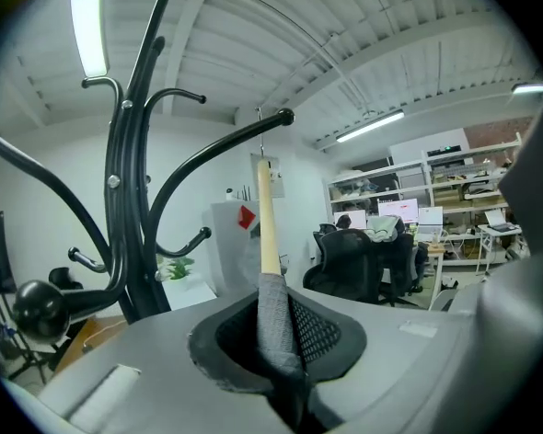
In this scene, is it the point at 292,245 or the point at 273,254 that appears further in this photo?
the point at 292,245

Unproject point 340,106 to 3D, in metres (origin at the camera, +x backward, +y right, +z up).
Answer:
(-1.665, 1.073, 1.702)

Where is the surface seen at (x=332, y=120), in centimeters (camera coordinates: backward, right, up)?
(-207.6, 111.4, 172.2)

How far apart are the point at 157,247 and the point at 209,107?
2.06 metres

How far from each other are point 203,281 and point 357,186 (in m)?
3.25

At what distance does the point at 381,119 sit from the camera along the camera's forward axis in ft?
4.59

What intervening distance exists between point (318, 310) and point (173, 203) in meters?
1.52

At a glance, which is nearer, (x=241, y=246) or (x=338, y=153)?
(x=241, y=246)

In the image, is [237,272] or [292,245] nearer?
[237,272]

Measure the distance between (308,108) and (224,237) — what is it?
2.14 meters

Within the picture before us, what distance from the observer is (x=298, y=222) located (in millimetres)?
2020

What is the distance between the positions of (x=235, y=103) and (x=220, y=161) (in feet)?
2.75

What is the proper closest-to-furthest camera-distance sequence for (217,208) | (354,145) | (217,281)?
(217,208) → (217,281) → (354,145)

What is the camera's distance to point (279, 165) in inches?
72.27

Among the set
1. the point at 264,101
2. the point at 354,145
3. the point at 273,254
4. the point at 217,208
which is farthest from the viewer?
the point at 354,145

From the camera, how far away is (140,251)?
98 mm

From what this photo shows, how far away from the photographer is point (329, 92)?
54.61 inches

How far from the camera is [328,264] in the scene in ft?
1.92

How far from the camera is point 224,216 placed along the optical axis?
990mm

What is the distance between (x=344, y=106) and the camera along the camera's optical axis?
1.66 meters

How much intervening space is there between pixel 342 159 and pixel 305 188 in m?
1.60

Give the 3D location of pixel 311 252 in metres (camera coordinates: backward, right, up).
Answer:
(-2.172, 0.647, -0.575)

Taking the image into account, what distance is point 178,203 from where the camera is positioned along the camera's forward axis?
1.23 m
